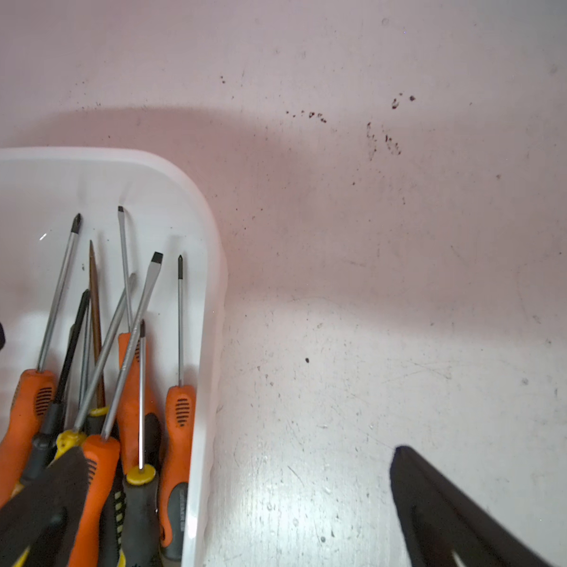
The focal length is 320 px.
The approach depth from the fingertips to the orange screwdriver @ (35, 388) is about 8.6 centimetres.
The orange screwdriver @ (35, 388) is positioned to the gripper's left.
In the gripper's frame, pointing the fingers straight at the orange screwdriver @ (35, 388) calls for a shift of 13.3 centimetres to the left and 5.6 centimetres down.
